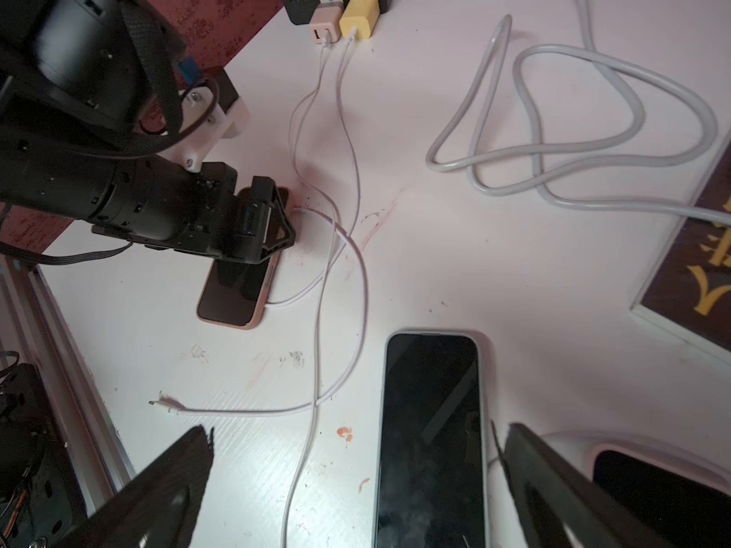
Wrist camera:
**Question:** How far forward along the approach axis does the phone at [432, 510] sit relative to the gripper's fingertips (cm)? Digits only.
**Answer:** 5.2

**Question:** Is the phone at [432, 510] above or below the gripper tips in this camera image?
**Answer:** below

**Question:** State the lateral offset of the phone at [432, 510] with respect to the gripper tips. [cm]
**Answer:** 5.2 to the right

